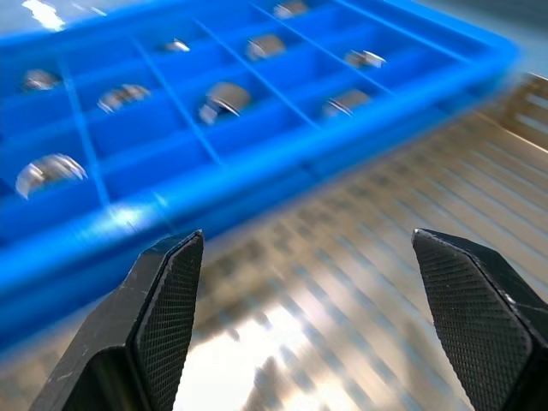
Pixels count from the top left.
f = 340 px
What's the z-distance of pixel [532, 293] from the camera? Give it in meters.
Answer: It's about 0.064 m away.
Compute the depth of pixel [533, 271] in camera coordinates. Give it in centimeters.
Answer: The camera is 16.7 cm from pixel [533, 271].
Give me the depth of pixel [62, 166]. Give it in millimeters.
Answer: About 186 mm from the camera.
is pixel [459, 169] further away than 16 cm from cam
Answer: yes
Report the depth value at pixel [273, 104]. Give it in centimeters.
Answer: The depth is 20.3 cm.
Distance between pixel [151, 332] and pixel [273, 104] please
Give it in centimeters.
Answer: The distance is about 16.6 cm.
